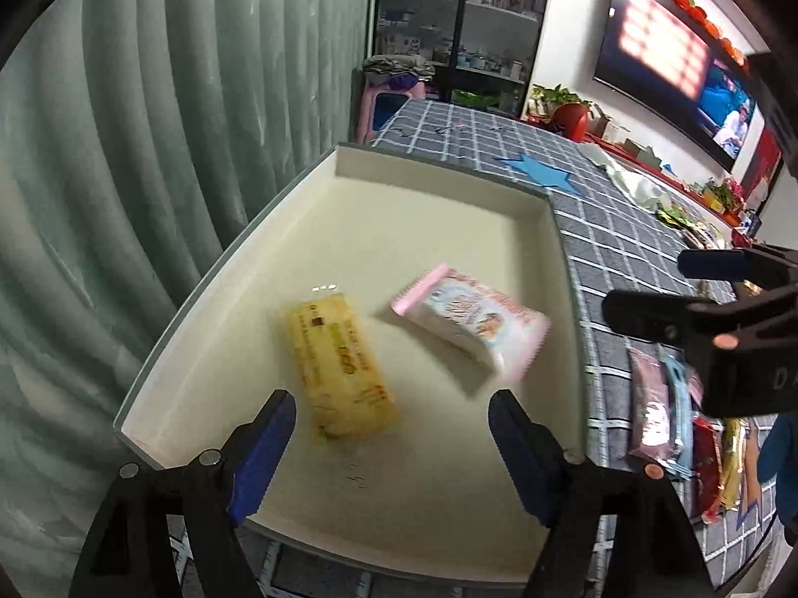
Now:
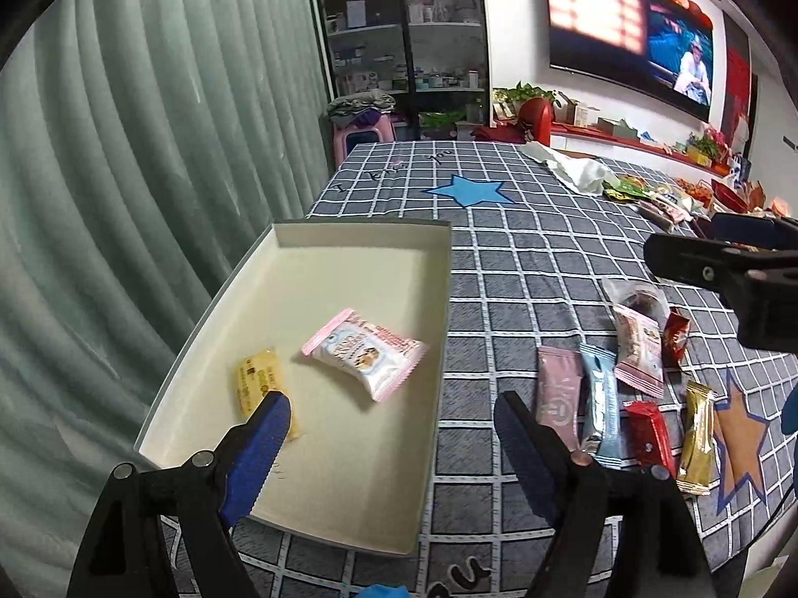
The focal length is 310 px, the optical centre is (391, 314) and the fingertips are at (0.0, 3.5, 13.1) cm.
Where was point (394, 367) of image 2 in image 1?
[521, 341]
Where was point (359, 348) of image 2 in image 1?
[477, 311]
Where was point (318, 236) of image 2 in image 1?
[390, 172]
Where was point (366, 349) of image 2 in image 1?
[487, 313]
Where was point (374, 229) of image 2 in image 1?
[460, 179]
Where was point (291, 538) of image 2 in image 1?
[372, 575]
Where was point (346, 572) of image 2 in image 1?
out of view
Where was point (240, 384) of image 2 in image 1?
[300, 340]
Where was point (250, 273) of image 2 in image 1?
[299, 201]
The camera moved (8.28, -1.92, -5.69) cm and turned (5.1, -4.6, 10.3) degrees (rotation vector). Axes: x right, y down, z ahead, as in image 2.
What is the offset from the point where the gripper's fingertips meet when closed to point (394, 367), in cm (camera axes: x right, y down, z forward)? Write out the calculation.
Same point in image 1: (521, 341)
Lens distortion: small
With the camera's turn undone = (521, 341) rotated by (-5.1, 4.6, -10.3) degrees = (558, 343)
Shift in x = 558 - 394 = 164 px
Pixels from centre = 558 - 391 = 167 px
Depth = (focal length × move right - pixels from centre × move ahead) / shift = (310 × 8.28 - 167 × (-5.69)) / 164 = (2566.8 - (-950.23)) / 164 = 3517.03 / 164 = 21.4 cm
Right of the camera = (x - centre x) × depth / focal length = (394 - 391) × 21.4 / 310 = 0.2 cm
Down from the camera = (y - centre y) × depth / focal length = (367 - 314) × 21.4 / 310 = 3.7 cm
Offset = (right, down, depth) - fingertips = (0.2, 3.7, 21.4) - (0.0, 3.5, 13.1) = (0.2, 0.2, 8.3) cm
Would the fingertips close on that exact spot? no
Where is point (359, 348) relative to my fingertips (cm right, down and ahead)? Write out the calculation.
Same point in image 1: (477, 311)
Lens distortion: small
With the camera's turn undone = (477, 311) rotated by (-5.1, 4.6, -10.3) degrees = (505, 321)
Shift in x = 505 - 359 = 146 px
Pixels from centre = 505 - 391 = 114 px
Depth = (focal length × move right - pixels from centre × move ahead) / shift = (310 × 8.28 - 114 × (-5.69)) / 146 = (2566.8 - (-648.66)) / 146 = 3215.46 / 146 = 22.0 cm
Right of the camera = (x - centre x) × depth / focal length = (359 - 391) × 22.0 / 310 = -2.3 cm
Down from the camera = (y - centre y) × depth / focal length = (348 - 314) × 22.0 / 310 = 2.4 cm
Offset = (right, down, depth) - fingertips = (-2.3, 2.4, 22.0) - (0.0, 3.5, 13.1) = (-2.3, -1.1, 8.9) cm
Would the fingertips close on that exact spot? no
